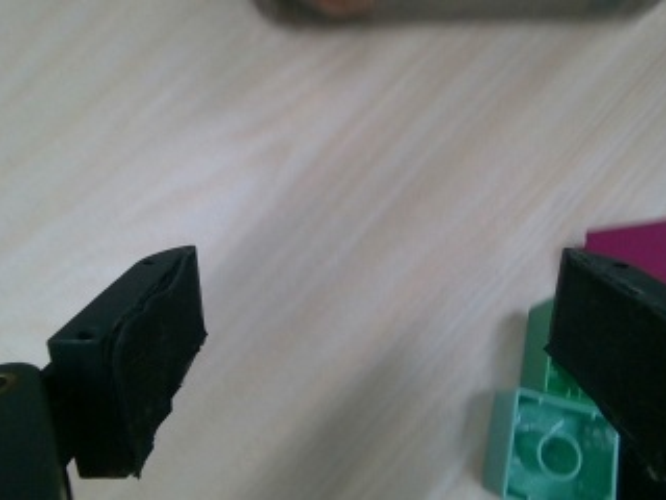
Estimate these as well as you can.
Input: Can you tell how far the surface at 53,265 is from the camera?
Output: 17.6 centimeters.
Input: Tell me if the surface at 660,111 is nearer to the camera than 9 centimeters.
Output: No.
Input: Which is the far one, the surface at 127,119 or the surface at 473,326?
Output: The surface at 127,119.
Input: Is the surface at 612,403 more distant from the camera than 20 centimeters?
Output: No.
